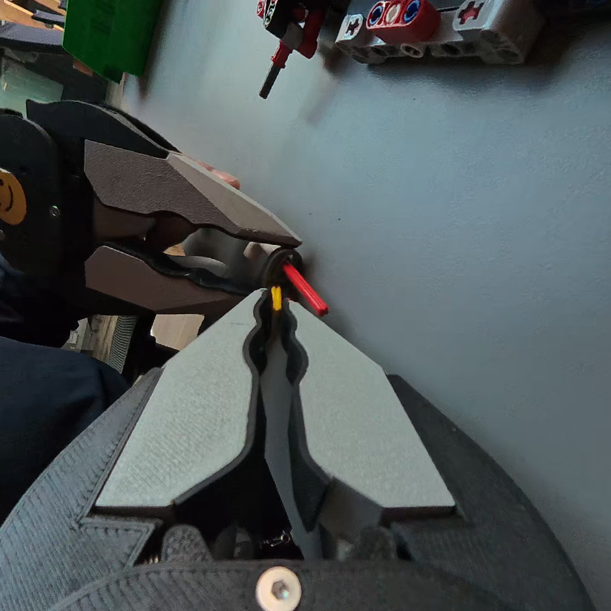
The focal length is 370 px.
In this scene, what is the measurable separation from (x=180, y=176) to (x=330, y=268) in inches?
2.82

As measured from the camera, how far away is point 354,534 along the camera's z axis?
2.62 inches

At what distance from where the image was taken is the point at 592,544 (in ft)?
0.24

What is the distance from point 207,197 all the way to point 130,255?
0.05 metres

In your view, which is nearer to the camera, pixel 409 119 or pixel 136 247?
pixel 409 119

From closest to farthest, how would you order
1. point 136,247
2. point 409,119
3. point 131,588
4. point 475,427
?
point 131,588 → point 475,427 → point 409,119 → point 136,247

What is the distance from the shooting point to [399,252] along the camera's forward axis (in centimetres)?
12.4

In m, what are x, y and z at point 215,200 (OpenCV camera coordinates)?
(-0.038, -0.042, 0.153)

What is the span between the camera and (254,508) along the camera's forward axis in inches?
6.63

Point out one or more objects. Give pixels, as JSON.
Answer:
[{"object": "short yellow axle", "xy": [276, 297]}]

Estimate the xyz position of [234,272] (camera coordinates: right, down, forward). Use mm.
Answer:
(-42, -18, 214)

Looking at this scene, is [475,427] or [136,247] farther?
[136,247]

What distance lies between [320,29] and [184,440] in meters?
0.20

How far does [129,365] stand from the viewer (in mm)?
454

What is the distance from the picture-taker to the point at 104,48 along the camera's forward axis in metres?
0.52

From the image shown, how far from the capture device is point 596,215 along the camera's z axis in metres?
0.09

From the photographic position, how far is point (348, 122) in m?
0.16

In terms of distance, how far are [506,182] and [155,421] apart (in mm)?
104
